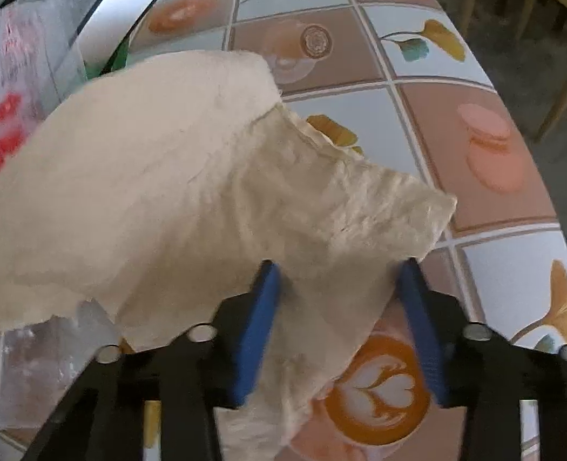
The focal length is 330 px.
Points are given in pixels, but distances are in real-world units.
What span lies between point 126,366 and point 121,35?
14.2 centimetres

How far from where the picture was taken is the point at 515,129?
0.504ft

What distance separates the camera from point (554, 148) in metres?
0.612

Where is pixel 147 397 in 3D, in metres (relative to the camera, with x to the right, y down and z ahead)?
(-0.035, 0.042, 0.071)

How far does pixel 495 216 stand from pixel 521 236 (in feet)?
0.056

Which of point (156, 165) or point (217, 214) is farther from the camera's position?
point (217, 214)

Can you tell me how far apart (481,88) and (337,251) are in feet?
0.473

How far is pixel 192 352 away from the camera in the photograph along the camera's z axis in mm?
77

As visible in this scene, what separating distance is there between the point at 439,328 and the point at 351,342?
0.155 ft

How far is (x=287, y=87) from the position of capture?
0.612 feet

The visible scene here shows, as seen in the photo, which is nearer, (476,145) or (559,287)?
(559,287)

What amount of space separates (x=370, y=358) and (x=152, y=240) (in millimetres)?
102

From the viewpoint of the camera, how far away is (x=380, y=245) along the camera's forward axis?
0.434 feet

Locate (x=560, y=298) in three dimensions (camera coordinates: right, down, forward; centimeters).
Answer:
(12.3, 3.6, 11.1)

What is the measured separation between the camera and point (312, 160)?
5.98 inches

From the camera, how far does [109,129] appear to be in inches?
3.76

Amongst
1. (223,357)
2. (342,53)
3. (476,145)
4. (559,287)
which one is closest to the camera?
(223,357)

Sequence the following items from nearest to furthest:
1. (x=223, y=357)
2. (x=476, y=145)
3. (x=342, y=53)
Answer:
(x=223, y=357)
(x=476, y=145)
(x=342, y=53)

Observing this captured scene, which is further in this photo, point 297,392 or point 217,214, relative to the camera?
point 217,214

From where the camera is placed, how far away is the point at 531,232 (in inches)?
5.00

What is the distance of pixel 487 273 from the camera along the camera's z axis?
0.405ft

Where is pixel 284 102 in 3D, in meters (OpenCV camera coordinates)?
(-0.001, -0.072, 0.180)
